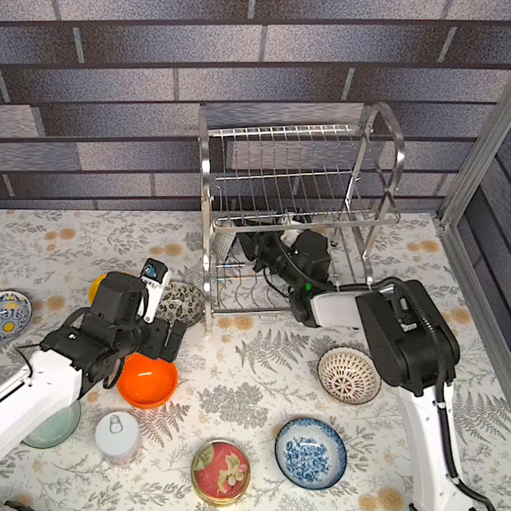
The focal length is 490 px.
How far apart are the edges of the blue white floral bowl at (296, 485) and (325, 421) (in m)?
0.116
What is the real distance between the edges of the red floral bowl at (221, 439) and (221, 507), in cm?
10.5
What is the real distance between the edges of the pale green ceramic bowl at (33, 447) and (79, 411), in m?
0.095
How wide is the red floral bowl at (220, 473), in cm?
10.1
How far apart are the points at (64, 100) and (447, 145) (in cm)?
86.5
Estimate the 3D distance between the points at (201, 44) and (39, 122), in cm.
38.8
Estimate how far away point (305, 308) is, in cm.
87.3
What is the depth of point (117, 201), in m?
1.251
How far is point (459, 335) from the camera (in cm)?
101.9
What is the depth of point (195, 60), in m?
0.970
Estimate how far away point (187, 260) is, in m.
1.147
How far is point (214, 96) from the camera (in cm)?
103.2
